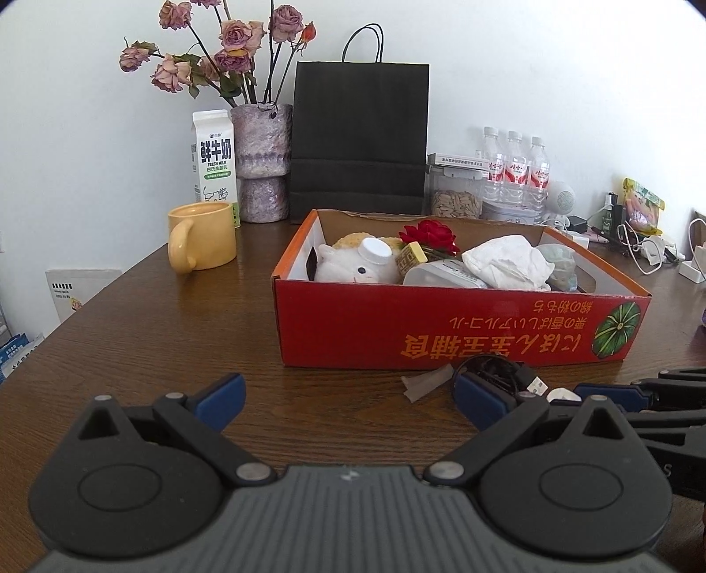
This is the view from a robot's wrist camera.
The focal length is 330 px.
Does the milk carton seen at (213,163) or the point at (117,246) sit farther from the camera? The point at (117,246).
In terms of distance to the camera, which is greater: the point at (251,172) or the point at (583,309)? The point at (251,172).
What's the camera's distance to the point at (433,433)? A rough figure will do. 19 centimetres.
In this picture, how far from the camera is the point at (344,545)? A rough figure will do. 4 centimetres.
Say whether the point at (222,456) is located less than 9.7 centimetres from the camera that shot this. Yep.
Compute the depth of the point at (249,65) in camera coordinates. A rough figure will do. 45 centimetres.
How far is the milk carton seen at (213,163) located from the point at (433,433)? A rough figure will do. 56 centimetres.
